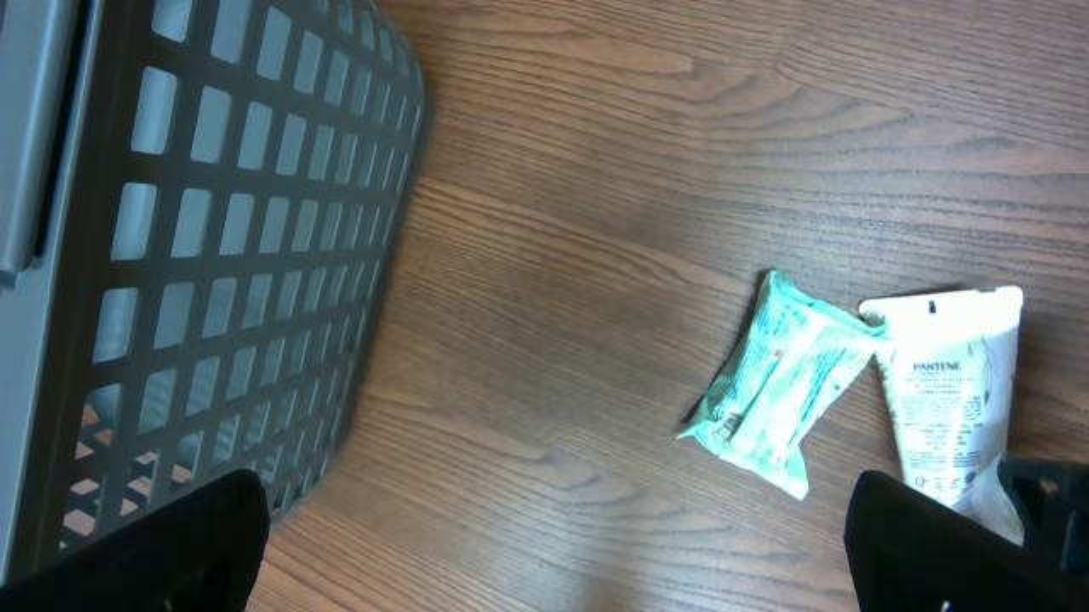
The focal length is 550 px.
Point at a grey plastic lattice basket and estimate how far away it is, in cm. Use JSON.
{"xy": [228, 169], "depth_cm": 20.9}
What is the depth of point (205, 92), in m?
0.184
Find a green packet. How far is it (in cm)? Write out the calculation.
Pixel: (803, 351)
Endpoints: (742, 466), (827, 304)
Span in pixels = √((827 - 742)² + (466 - 304)²) = 183 px
Physical span ≈ 11.5 cm
Distance = focal length · physical span / span in pixels = 550 · 11.5 / 183 = 34.6 cm
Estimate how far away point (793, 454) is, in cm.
35.1
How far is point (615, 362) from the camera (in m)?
0.384
